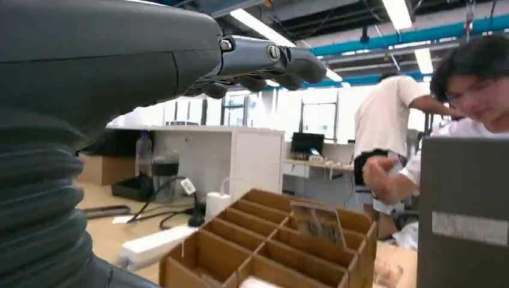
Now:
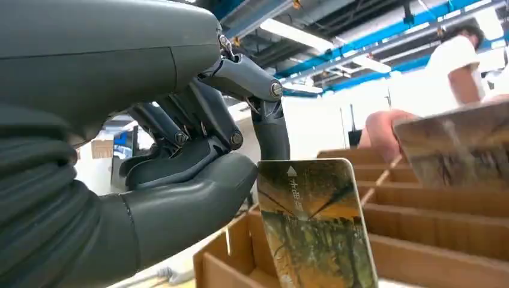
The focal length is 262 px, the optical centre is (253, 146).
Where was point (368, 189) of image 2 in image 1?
[274, 229]
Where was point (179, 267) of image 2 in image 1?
[138, 257]
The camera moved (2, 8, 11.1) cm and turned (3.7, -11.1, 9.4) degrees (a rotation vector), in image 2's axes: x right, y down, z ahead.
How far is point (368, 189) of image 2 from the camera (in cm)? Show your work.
Same point in image 1: (274, 229)
Lens distortion: small
Without the rotation = (274, 229) rotated by (-3.7, 11.1, -9.4) degrees = (343, 243)
Disparity in y = 243 − 189 = 54 px
Pixels from centre = 243 − 146 = 97 px
Depth = (focal length × move down − pixels from centre × move ahead) ÷ disparity = (262 × 8 − 97 × 11.1) ÷ 54 = (2096 − 1076.7) ÷ 54 = 1019.3 ÷ 54 = 18.9 cm
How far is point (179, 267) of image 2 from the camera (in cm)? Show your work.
Same point in image 1: (138, 257)
Lens distortion: small
Without the rotation = (138, 257) rotated by (-3.7, 11.1, -9.4) degrees = (212, 283)
Disparity in x = 212 − 179 = 33 px
Pixels from centre = 212 − 253 = -41 px
Depth = (focal length × move right − pixels from centre × move ahead) ÷ disparity = (262 × 2 − (-41) × 11.1) ÷ 33 = (524 − (-455.1)) ÷ 33 = 979.1 ÷ 33 = 29.7 cm
